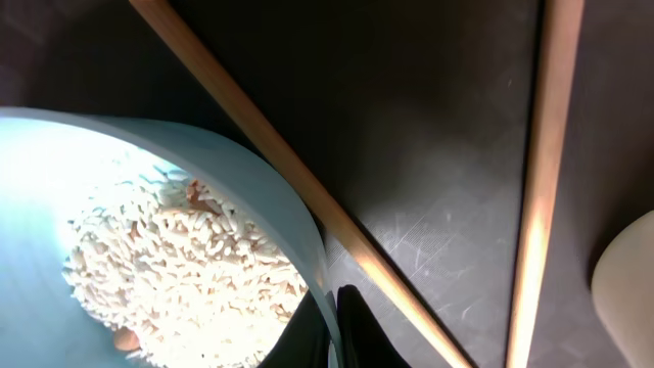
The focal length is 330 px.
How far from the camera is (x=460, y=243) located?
0.365 feet

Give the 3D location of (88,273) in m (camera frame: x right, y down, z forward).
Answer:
(-0.087, 0.032, 0.118)

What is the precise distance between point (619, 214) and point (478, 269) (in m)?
0.045

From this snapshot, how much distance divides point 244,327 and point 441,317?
0.241ft

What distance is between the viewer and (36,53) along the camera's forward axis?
0.328 feet

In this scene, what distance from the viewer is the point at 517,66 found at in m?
0.089

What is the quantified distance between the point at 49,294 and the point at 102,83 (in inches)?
3.04

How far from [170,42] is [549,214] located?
12.6cm

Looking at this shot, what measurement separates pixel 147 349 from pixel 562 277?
155 millimetres

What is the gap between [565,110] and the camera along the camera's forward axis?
3.61 inches

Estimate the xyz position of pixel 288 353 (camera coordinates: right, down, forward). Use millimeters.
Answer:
(-7, 30, 58)

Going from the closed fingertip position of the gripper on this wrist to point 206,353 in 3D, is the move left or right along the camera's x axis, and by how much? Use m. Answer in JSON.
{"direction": "left", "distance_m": 0.046}

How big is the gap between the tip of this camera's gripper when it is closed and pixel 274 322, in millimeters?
35

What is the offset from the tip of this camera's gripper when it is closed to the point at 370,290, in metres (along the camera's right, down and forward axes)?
(0.016, 0.005, 0.026)

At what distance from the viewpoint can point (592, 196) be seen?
0.101 m

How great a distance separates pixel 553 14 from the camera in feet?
0.271

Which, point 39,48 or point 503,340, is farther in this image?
point 503,340

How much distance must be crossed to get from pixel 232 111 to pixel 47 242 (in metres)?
0.081

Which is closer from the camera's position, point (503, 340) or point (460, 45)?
point (460, 45)

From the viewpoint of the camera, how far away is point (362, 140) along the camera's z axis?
10.1cm

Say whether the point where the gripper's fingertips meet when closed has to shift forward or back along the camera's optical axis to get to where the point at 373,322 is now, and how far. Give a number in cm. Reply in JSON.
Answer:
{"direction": "back", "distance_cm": 2.6}

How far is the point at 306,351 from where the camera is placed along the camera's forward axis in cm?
5.9

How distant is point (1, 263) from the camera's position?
106mm

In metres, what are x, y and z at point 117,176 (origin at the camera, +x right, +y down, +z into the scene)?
(-0.070, -0.003, 0.109)

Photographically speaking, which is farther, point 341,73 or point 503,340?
point 503,340
